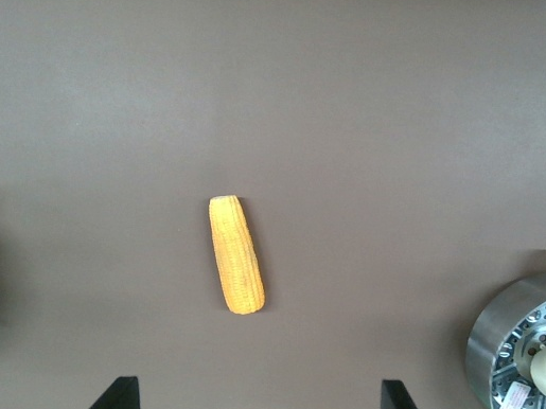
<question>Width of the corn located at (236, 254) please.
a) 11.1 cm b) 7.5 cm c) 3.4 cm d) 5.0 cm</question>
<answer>d</answer>
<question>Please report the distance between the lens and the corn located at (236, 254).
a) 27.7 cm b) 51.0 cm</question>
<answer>b</answer>
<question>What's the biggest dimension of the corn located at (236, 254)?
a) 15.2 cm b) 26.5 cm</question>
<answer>a</answer>
